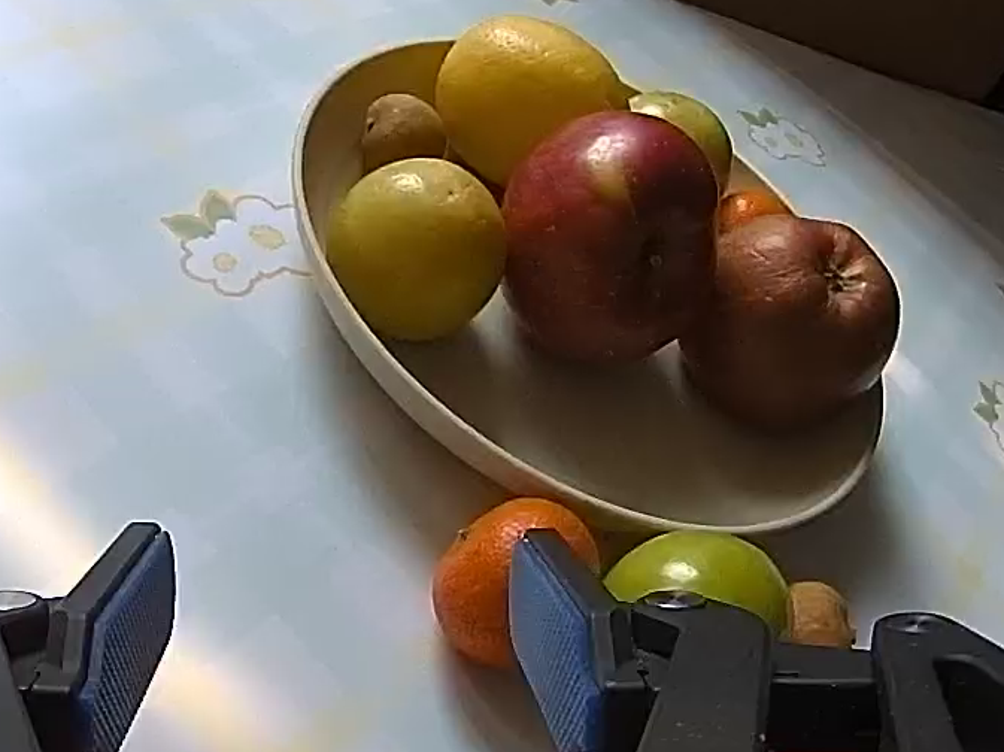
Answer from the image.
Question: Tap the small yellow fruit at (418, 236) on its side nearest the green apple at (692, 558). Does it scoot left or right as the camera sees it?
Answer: left

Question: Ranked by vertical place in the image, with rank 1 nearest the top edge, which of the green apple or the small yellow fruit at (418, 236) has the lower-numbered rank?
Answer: the small yellow fruit

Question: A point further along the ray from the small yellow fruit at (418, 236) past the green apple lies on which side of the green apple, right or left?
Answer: right

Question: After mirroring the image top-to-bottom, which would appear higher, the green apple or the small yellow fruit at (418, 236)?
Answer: the green apple

